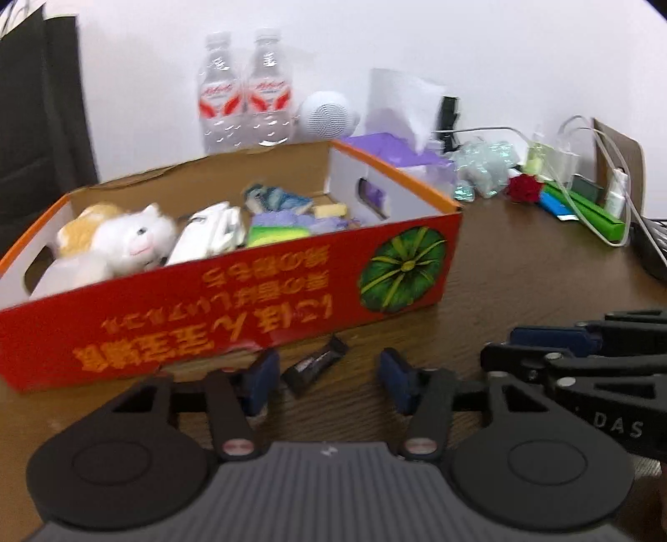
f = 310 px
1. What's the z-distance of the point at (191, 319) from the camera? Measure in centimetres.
Maybe 13.9 centimetres.
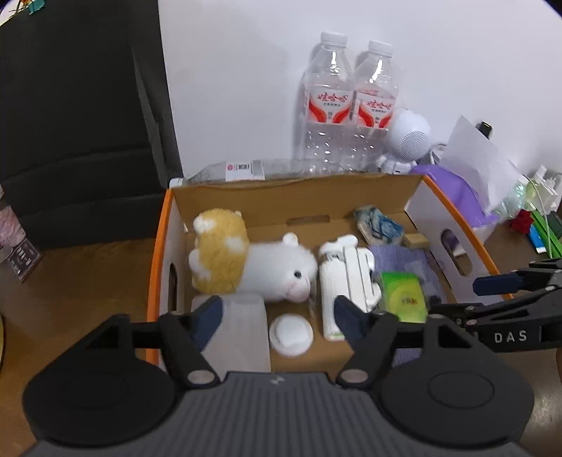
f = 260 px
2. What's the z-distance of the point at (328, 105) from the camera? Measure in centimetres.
Maybe 28.6 centimetres.
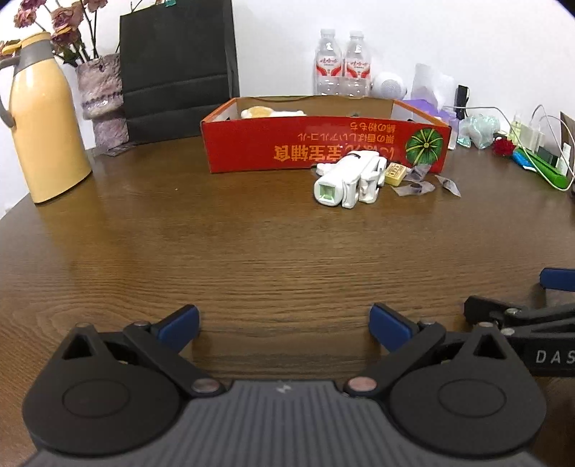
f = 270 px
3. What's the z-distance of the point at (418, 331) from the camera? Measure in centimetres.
Maybe 9.2 centimetres.
